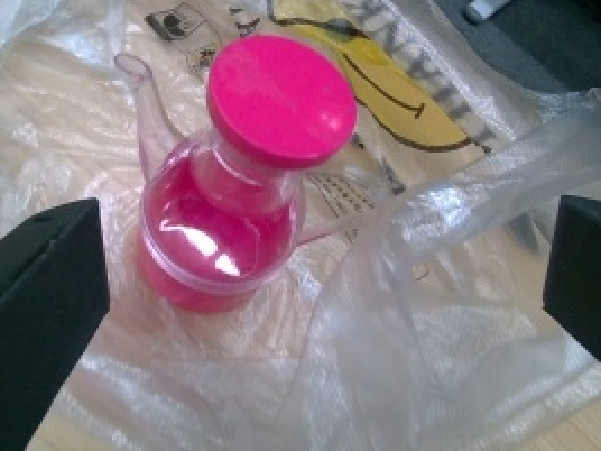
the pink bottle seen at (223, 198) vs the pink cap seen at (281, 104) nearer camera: pink cap
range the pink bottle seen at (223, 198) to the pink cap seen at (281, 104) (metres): 0.038
